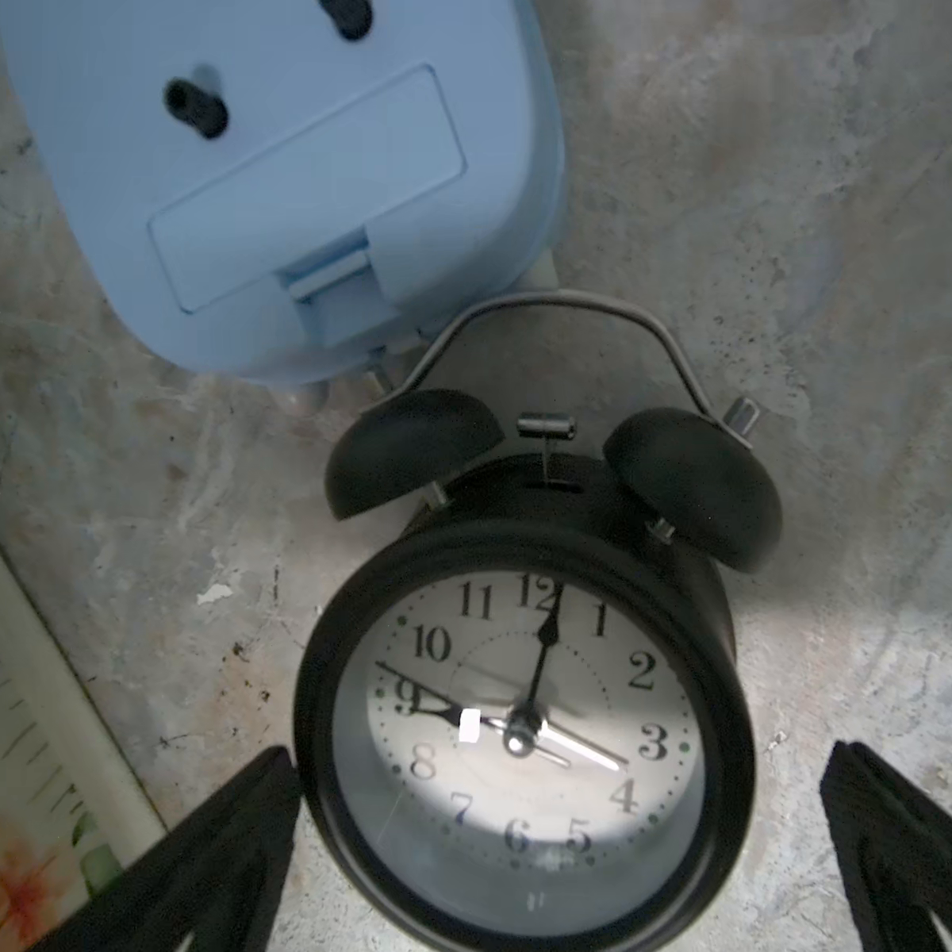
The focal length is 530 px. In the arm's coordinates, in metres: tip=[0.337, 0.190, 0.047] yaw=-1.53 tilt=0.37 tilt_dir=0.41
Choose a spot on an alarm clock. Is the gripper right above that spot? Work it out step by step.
Alarm clock: at (526, 751)
Where the gripper would land: (560, 758)
Gap right in the picture: about -0.006 m
Gap up in the picture: about 0.002 m
Picture right, in the arm's axes = (cos(yaw), sin(yaw)) = (cos(-1.53), sin(-1.53)) = (0.041, -0.999)
Picture up, in the arm's axes = (-sin(yaw), cos(yaw)) = (0.999, 0.041)
Move = gap right * picture right + gap up * picture up = -0.006 * (0.041, -0.999) + 0.002 * (0.999, 0.041) = (0.002, 0.006) m
Target = tip + move = (0.337, 0.190) + (0.002, 0.006) = (0.339, 0.196) m
Distance to move = sqrt(0.002^2 + 0.006^2) = 0.006 m
Lined up (within 0.02 m)? 0.006 < 0.02, so yes
